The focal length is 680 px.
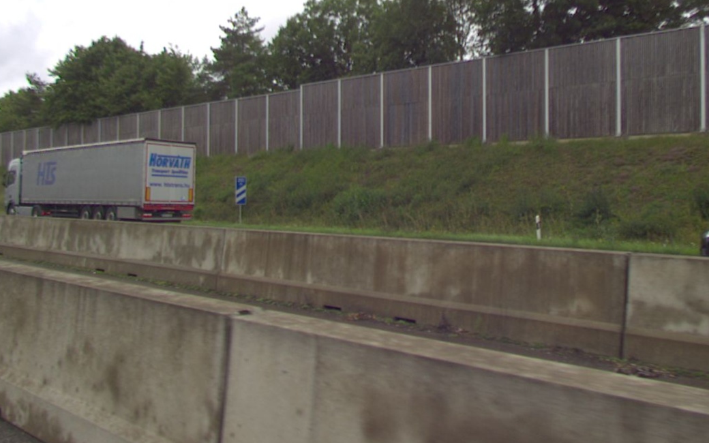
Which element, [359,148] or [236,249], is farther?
[359,148]

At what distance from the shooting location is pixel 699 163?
27940 mm

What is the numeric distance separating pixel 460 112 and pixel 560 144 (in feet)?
23.9

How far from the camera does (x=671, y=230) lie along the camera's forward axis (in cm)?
2443

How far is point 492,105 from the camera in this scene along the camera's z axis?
38360 millimetres

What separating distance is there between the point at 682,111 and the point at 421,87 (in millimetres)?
15850

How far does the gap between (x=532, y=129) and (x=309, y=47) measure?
22.9 m

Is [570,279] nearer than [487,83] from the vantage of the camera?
Yes

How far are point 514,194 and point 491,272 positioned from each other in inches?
1013

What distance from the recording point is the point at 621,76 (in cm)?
3299

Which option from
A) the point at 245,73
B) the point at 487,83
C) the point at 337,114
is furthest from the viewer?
the point at 245,73

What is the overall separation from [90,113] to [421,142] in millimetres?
44676

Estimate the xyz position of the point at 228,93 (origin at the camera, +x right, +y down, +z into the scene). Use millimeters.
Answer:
(-11792, -11672, 63458)

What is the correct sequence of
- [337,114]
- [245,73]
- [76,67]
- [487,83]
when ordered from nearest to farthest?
1. [487,83]
2. [337,114]
3. [245,73]
4. [76,67]

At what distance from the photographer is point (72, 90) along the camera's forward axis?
244ft

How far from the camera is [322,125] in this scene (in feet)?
158

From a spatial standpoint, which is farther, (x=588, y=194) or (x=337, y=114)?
(x=337, y=114)

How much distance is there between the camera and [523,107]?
36932 millimetres

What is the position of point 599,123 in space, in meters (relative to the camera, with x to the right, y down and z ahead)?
(12.47, -4.83, 33.85)

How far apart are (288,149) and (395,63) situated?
11.4 meters

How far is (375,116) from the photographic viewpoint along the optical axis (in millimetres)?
44663

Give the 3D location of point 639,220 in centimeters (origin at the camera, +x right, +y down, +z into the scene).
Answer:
(1071, -3, 2522)

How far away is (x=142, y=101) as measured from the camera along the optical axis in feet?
217
